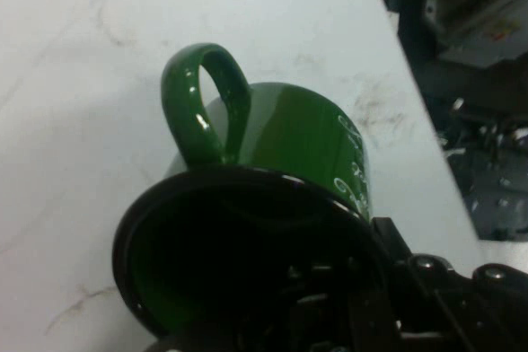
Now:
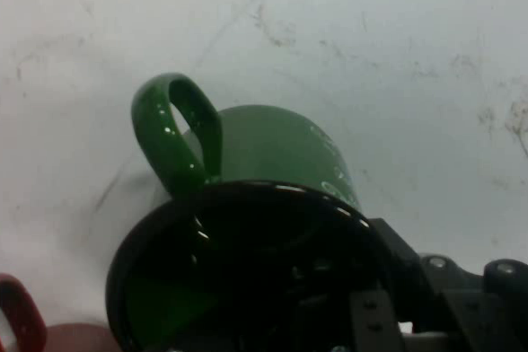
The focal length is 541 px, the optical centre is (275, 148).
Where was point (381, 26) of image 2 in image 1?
[223, 28]
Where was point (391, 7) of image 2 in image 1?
[232, 11]
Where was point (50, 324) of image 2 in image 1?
out of view
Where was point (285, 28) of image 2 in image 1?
[126, 29]
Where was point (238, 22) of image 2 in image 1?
[78, 24]
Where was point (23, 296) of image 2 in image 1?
out of view
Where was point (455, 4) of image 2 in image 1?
[294, 8]
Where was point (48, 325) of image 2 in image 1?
out of view
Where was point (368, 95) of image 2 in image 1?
[213, 91]
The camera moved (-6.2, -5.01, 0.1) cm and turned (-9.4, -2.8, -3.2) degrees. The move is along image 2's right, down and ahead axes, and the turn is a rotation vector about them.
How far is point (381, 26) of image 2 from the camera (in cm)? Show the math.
In image 1: (223, 28)
Lens distortion: small
Corrected for the turn = (223, 28) rotated by (9.4, 2.8, 3.2) degrees = (257, -71)
Shift in x = 257 - 381 = -124 px
Pixels from centre = 257 - 275 = -18 px
Depth = (focal length * move right - pixels from centre * move ahead) / shift = (541 * (-6.2) - (-18) * 0.1) / (-124) = (-3354.2 - (-1.8)) / (-124) = -3352.4 / (-124) = 27.0 cm
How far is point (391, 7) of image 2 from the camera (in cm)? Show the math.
In image 1: (232, 11)
Lens distortion: small
Corrected for the turn = (232, 11) rotated by (9.4, 2.8, 3.2) degrees = (268, -90)
Shift in x = 268 - 391 = -123 px
Pixels from centre = 268 - 275 = -7 px
Depth = (focal length * move right - pixels from centre * move ahead) / shift = (541 * (-6.2) - (-7) * 0.1) / (-123) = (-3354.2 - (-0.7)) / (-123) = -3353.5 / (-123) = 27.3 cm
